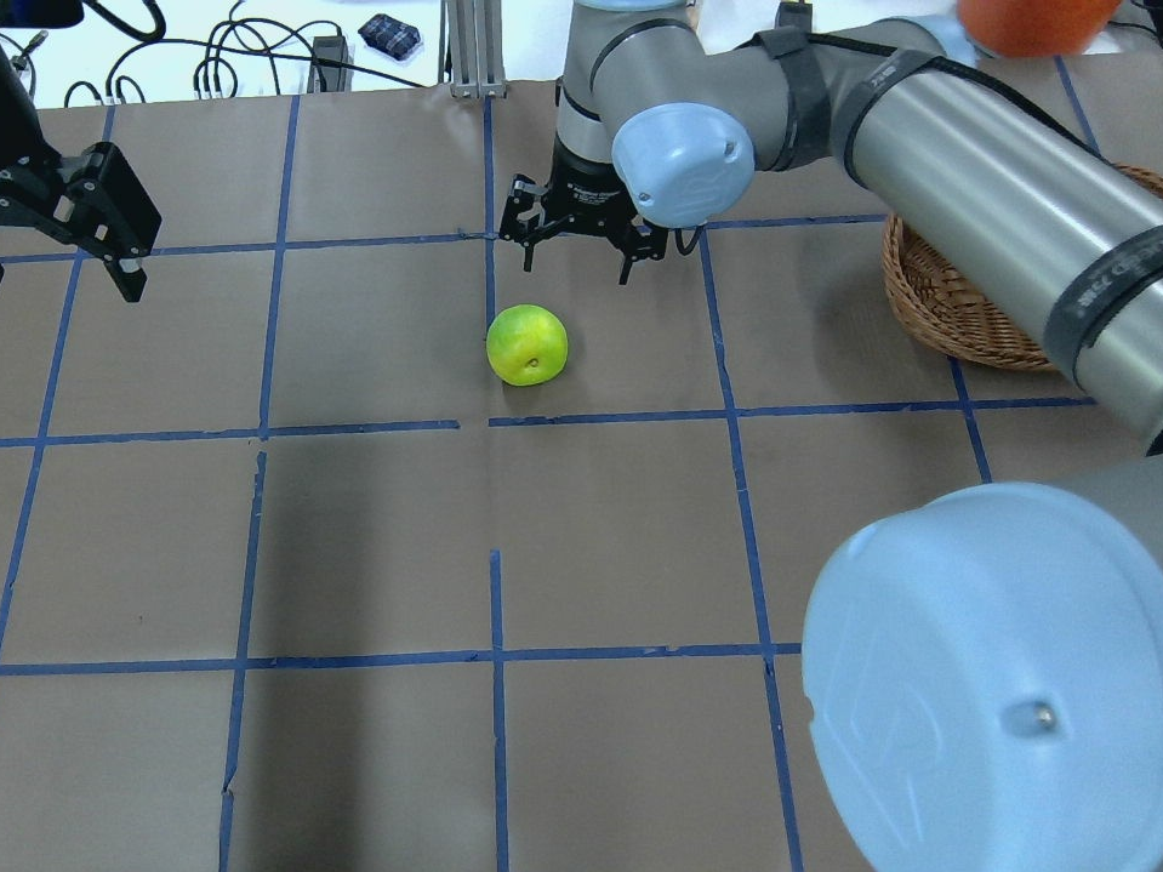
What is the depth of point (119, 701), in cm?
78.4
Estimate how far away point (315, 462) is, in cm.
87.5
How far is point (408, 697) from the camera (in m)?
0.773
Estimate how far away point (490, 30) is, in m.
0.973
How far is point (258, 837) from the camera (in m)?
0.732
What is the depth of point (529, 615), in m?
0.798
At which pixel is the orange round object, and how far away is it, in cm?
(1018, 28), 109.7 cm
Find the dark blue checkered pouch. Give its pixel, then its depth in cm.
(392, 39), 121.0 cm
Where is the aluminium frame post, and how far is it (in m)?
(474, 27), 0.973 m
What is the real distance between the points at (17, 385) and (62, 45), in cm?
63.5
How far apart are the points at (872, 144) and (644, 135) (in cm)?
12.8
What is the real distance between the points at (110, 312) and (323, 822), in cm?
60.3
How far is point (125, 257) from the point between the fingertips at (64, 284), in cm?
6.5
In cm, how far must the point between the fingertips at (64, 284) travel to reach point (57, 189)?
9.8
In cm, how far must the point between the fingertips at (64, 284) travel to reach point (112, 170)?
11.6
